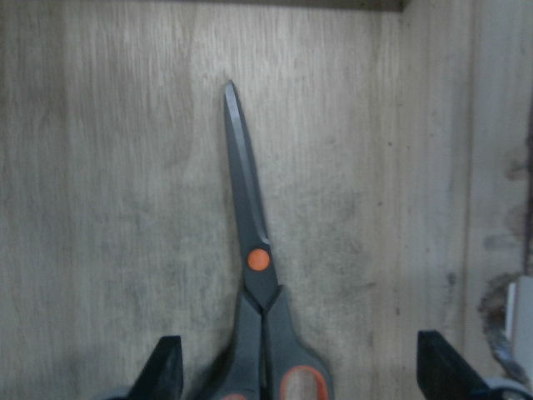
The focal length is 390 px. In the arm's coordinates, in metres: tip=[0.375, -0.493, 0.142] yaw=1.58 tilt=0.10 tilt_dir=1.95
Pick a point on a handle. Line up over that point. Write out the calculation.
Handle: at (287, 357)
Where the gripper would land: (287, 316)
Offset right in the image ≈ 0.000 m
Offset up in the image ≈ -0.019 m
Image right, in the arm's axes = (cos(yaw), sin(yaw)) = (cos(1.58), sin(1.58)) = (-0.009, 1.000)
Image up, in the arm's axes = (-sin(yaw), cos(yaw)) = (-1.000, -0.009)
Move = offset right * image right + offset up * image up = 0.000 * (-0.009, 1.000) + (-0.019) * (-1.000, -0.009) = (0.019, 0.000) m
Goal = tip + move = (0.375, -0.493) + (0.019, 0.000) = (0.394, -0.493) m
Distance to move = sqrt(0.019^2 + 0.000^2) = 0.019 m
Lined up before the move (within 0.02 m)? 0.019 < 0.02, so yes
